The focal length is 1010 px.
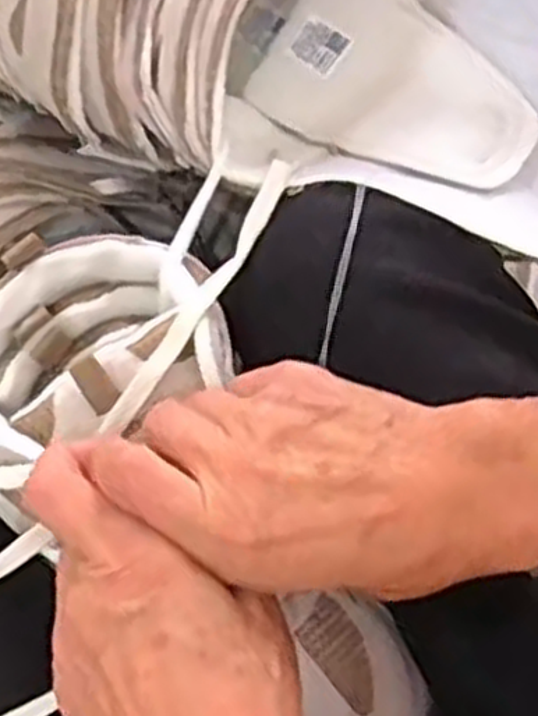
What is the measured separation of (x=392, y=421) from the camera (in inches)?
12.67

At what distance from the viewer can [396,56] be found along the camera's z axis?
48.5cm

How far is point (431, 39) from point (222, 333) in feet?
0.66

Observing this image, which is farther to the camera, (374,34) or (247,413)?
(374,34)

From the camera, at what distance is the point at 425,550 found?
30.8cm

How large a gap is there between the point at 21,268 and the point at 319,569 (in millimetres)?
172

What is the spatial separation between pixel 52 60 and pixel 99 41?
2.5 cm

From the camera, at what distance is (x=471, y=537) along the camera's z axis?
0.30 m

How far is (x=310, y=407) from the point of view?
0.32m

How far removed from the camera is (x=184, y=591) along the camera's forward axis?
30.5cm

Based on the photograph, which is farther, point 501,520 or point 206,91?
point 206,91

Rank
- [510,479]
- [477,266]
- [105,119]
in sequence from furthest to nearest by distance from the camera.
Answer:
[105,119] > [477,266] > [510,479]

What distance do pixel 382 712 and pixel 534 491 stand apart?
14.9cm

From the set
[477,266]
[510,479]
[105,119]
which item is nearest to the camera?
[510,479]

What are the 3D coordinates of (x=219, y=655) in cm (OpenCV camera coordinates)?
(-1.4, 8.6, 30.0)

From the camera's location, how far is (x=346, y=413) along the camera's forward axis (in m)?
0.32

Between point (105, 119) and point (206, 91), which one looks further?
point (105, 119)

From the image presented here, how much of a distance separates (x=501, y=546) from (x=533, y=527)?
0.01 meters

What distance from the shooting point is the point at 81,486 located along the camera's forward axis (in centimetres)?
31.9

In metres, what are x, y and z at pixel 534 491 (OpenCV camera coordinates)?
(0.077, 0.038, 0.297)

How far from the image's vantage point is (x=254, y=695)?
299 mm

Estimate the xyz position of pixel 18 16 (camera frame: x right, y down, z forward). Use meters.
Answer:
(-0.116, -0.158, 0.455)

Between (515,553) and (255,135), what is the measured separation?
0.23m
